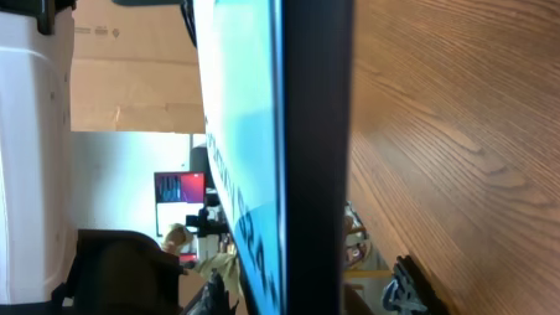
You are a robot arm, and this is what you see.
Between point <66, 73> and point <496, 195>, the object deeper in the scene is point <496, 195>.
The range from the camera to point <160, 262> is 13.1 inches.
The scene depth at point <319, 270> is 2.3 inches.
From the lens, point <77, 81> is about 30.7 inches away.
